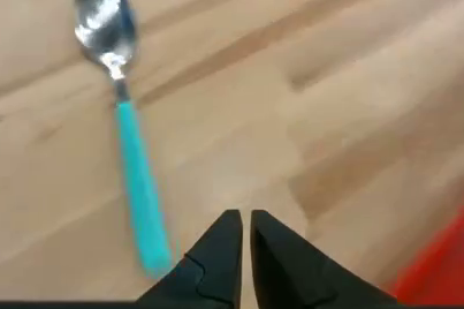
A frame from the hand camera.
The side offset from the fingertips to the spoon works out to 82 mm to the left.
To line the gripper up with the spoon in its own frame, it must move 59 mm up.
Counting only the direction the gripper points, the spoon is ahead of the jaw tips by 156 mm.
